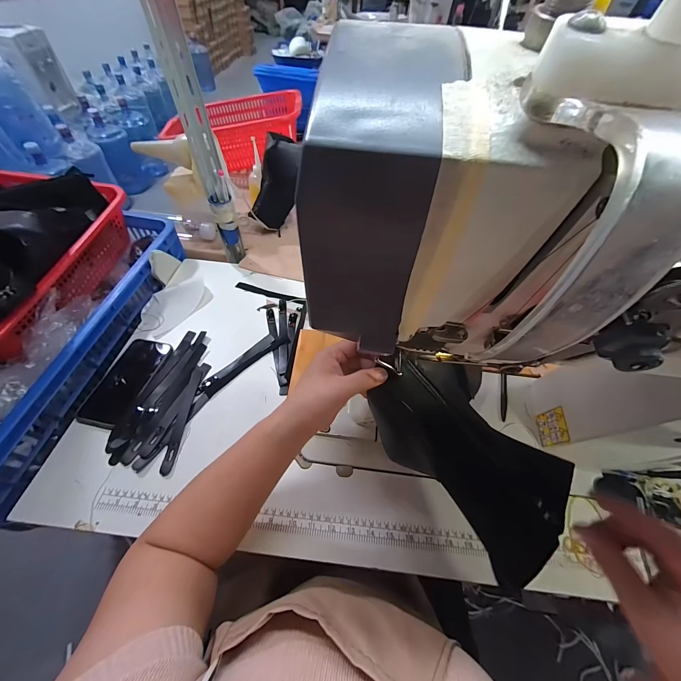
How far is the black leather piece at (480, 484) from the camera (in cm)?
28.4
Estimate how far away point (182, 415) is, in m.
0.46
